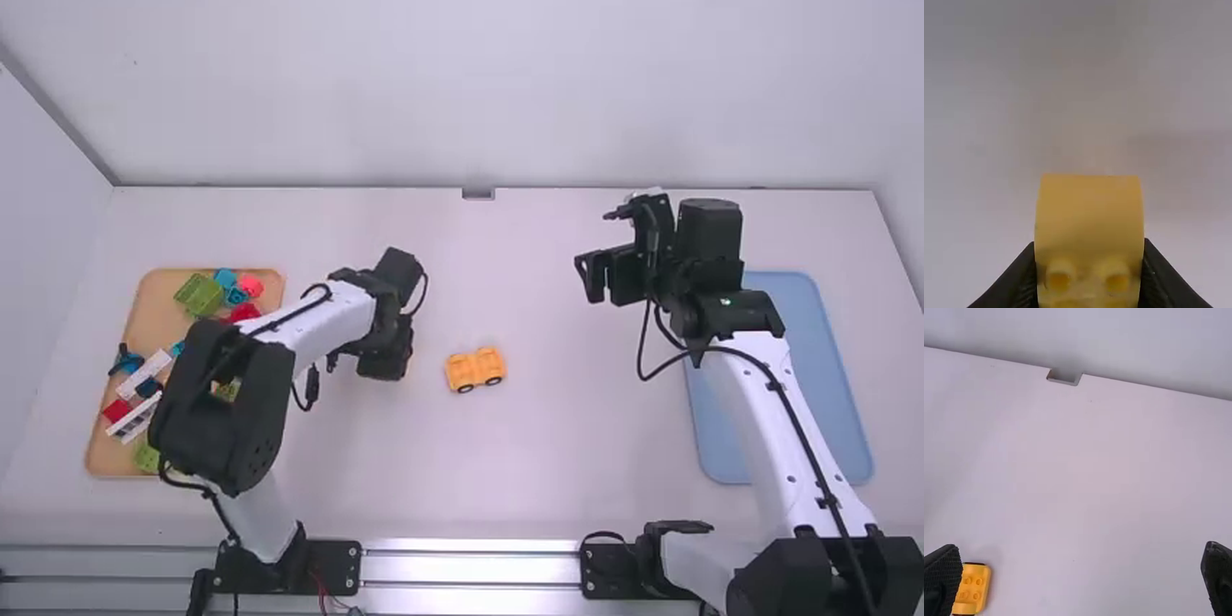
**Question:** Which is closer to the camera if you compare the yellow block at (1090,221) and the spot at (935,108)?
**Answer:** The yellow block at (1090,221).

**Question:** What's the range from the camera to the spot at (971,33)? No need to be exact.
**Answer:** 100 mm.

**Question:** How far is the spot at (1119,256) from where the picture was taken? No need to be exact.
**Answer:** 75 mm.

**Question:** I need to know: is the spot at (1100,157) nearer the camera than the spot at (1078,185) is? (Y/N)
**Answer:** N.

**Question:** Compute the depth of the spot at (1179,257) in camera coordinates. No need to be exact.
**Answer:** 151 mm.

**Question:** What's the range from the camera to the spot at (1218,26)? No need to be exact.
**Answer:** 98 mm.

